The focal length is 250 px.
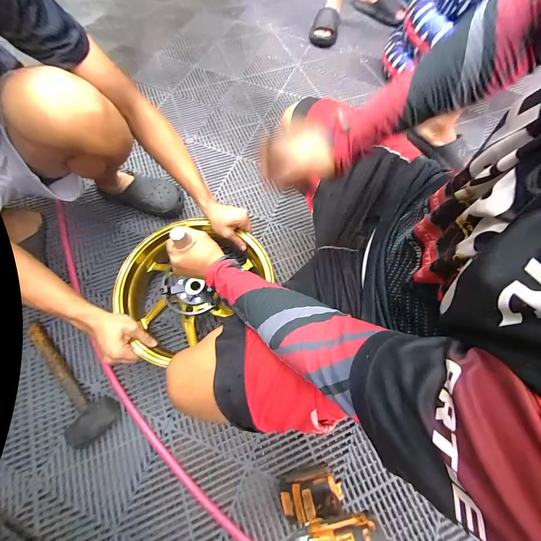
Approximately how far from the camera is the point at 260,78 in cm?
104.2

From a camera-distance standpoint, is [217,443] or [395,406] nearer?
[395,406]

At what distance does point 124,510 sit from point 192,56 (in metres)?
1.464

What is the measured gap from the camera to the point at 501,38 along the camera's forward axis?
26.1cm

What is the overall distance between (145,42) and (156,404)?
1.491 metres

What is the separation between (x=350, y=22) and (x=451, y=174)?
1.244 metres

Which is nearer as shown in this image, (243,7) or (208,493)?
(208,493)

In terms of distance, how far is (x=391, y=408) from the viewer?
184 millimetres

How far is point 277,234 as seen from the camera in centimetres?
76.9

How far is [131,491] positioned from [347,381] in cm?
58.3

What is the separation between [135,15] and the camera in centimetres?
121.4

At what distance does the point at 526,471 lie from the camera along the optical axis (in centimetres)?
11.4

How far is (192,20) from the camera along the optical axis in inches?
45.66

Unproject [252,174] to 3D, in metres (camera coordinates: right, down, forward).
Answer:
(-0.060, -0.325, 0.858)

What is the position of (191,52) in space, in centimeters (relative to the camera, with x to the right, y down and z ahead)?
(-32.9, -90.7, 104.7)

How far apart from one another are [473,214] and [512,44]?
21.3cm

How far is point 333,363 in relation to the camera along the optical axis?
242mm

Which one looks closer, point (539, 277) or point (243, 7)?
point (539, 277)

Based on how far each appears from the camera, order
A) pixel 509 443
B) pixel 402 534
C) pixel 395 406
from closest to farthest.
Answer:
pixel 509 443 < pixel 395 406 < pixel 402 534

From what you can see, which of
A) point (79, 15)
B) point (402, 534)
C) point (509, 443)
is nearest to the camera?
point (509, 443)

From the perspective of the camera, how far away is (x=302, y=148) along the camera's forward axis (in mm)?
330

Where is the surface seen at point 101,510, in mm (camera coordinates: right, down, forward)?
(-340, 485, 508)

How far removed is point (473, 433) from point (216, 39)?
1.490 m
